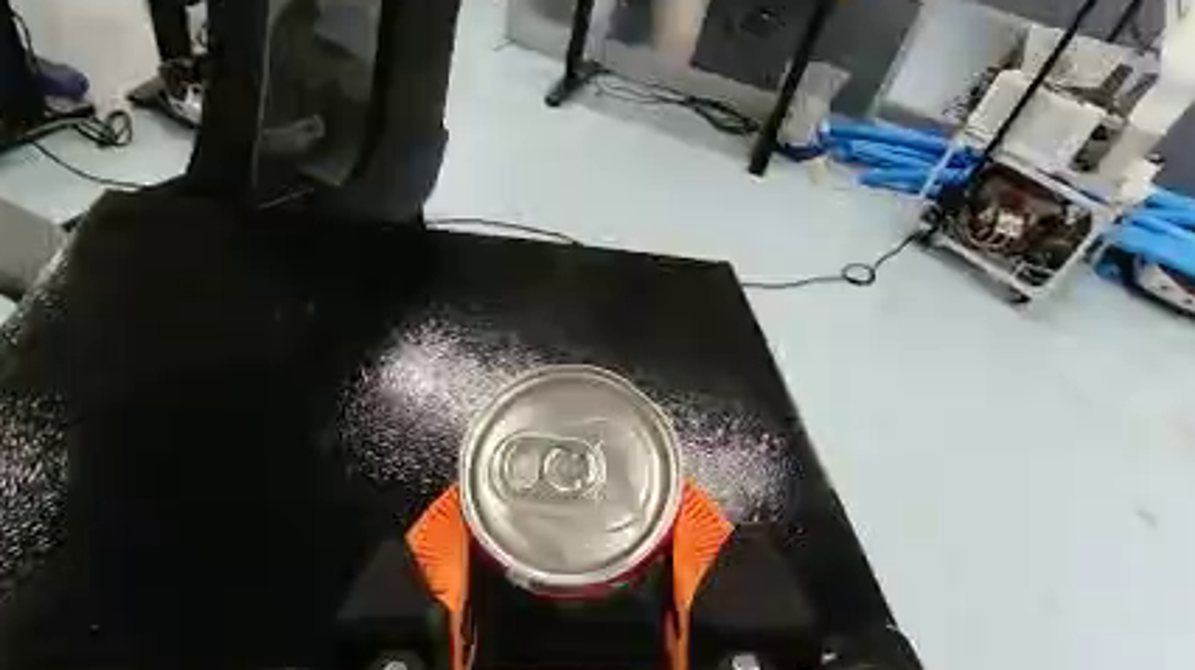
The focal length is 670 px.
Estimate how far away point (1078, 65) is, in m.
2.187
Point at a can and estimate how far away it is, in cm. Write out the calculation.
Pixel: (573, 455)
Endpoints: (491, 558), (650, 399)
Span in pixels = sqrt((650 - 491)^2 + (558 - 399)^2) = 225 px
Real span: about 5.8 cm
Distance from the camera = focal length * real span / span in pixels = 670 * 5.8 / 225 = 17.3 cm
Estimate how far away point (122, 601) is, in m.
0.279
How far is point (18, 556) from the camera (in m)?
0.283
